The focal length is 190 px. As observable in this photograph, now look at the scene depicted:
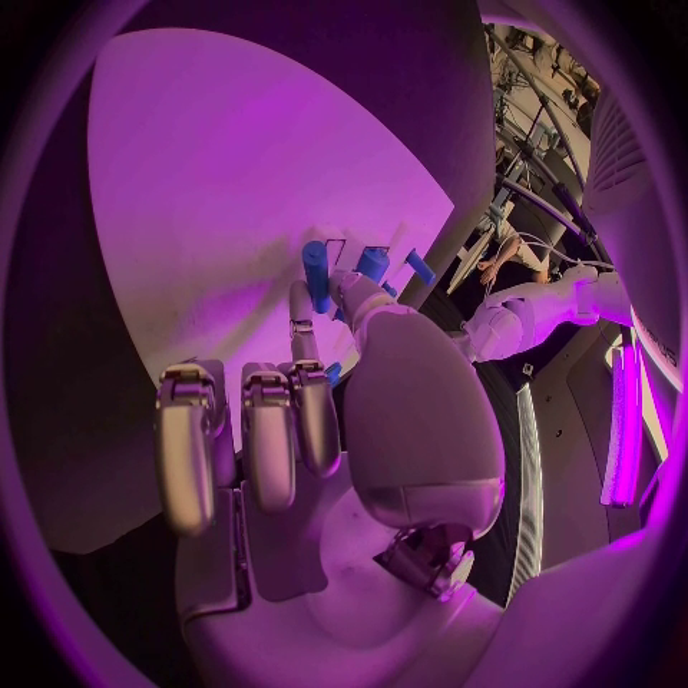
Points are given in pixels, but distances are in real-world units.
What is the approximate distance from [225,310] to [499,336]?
0.426m

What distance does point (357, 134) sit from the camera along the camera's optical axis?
3.37 inches

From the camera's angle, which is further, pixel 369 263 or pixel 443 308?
pixel 443 308

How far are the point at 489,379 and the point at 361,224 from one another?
2630 mm

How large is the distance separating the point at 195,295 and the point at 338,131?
104 mm

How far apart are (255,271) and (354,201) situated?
78 millimetres

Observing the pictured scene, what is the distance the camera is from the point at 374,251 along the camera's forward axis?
0.144 metres

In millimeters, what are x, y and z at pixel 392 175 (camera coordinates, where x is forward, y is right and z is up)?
(127, 42, 106)

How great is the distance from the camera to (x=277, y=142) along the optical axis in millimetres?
65

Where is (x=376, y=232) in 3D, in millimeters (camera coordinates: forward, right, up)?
(165, 35, 82)

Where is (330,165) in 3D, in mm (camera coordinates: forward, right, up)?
(91, -5, 80)

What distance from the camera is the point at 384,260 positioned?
148mm

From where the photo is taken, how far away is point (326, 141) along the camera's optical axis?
79mm

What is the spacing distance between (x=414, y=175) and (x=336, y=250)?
10.4 cm

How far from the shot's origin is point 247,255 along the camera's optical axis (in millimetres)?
94

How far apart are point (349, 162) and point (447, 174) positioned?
177 mm

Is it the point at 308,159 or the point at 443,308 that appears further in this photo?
the point at 443,308

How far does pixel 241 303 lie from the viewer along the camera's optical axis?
4.43 inches

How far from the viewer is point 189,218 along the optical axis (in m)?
0.060

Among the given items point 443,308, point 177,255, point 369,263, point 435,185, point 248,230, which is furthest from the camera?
point 443,308

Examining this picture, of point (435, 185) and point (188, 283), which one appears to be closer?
point (188, 283)

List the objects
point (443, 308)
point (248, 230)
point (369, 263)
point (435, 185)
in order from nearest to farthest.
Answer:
1. point (248, 230)
2. point (369, 263)
3. point (435, 185)
4. point (443, 308)

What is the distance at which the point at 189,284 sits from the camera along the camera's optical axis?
0.078 meters
